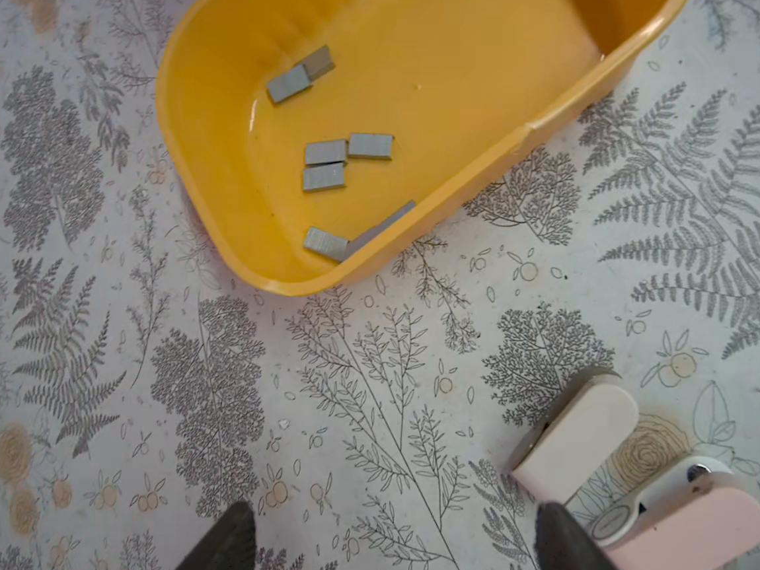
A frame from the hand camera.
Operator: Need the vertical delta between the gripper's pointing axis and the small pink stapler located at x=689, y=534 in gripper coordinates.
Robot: A correction of 77 mm down.
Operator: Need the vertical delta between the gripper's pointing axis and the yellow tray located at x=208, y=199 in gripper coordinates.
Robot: A correction of 17 mm up.
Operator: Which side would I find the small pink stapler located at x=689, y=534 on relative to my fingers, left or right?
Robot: It's right for the small pink stapler located at x=689, y=534.
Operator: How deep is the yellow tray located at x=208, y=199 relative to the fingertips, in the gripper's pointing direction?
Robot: Something like 155 mm.
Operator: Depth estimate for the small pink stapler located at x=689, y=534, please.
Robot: The small pink stapler located at x=689, y=534 sits about 173 mm away.
